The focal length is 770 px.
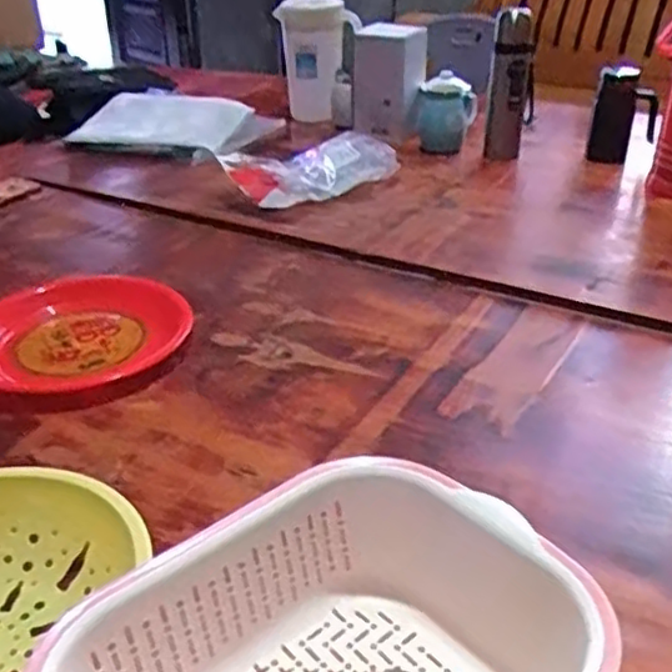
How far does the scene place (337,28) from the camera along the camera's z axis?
5.206 ft

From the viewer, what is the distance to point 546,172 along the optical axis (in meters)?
1.408

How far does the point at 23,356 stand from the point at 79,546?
13.82 inches

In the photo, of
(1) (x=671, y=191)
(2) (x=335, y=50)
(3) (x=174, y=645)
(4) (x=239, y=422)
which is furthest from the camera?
(2) (x=335, y=50)

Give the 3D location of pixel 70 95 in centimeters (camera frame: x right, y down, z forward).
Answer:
(-55.1, -49.9, 161.1)

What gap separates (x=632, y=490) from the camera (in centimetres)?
68.9

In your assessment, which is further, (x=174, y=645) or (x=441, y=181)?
(x=441, y=181)

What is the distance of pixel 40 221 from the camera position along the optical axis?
4.183 feet

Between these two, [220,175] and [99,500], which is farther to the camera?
[220,175]

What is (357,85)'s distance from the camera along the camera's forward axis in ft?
4.967

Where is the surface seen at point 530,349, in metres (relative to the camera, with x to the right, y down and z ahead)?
(0.222, 0.015, 0.891)

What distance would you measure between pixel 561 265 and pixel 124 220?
0.701 meters

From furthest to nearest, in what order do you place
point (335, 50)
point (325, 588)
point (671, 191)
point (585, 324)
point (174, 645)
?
point (335, 50) > point (671, 191) > point (585, 324) > point (325, 588) > point (174, 645)

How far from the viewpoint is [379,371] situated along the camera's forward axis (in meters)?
0.853

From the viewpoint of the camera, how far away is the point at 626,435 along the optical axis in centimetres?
76.2

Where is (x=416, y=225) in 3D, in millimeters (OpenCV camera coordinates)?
(122, -167, 1179)

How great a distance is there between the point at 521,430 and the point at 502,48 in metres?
0.830

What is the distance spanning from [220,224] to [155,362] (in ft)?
1.139

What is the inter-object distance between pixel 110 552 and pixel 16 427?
0.248m

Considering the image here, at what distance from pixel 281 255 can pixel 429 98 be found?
1.949ft

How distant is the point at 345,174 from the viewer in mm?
1298

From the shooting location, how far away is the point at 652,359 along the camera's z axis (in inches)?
34.47

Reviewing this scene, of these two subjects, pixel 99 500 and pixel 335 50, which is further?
pixel 335 50
